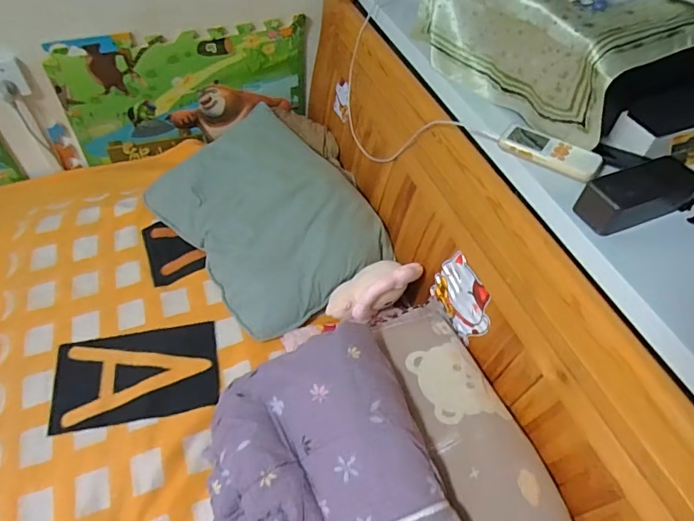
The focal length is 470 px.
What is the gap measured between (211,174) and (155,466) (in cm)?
63.4

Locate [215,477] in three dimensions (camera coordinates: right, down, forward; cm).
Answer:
(-20.8, 34.1, 71.6)

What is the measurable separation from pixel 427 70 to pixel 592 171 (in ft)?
1.129

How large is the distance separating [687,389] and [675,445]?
0.192ft

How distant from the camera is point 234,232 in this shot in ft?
3.264

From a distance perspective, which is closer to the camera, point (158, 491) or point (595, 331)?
point (595, 331)

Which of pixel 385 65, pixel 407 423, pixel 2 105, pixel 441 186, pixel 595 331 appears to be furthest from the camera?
pixel 2 105

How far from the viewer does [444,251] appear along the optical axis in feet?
2.827

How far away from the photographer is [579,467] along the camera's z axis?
649mm

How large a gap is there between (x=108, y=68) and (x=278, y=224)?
57.8cm

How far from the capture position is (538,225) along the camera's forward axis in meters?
0.639

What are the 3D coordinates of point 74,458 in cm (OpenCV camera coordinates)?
(-47.6, 34.5, 77.1)

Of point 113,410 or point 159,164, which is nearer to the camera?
point 113,410

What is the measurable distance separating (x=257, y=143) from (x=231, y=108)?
0.884 feet

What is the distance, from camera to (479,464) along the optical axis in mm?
673

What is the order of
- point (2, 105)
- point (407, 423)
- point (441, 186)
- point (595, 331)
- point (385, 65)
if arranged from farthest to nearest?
point (2, 105) > point (385, 65) > point (441, 186) > point (407, 423) > point (595, 331)

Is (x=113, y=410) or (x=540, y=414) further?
(x=113, y=410)

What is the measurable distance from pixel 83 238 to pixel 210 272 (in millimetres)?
349

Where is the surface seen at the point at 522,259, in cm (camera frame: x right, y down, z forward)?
(23.8, -0.1, 66.4)

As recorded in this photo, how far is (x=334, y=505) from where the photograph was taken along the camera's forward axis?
0.654 m

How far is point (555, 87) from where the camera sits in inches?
25.41

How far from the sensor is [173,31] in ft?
3.521

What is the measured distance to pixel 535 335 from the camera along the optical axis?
67.4 cm
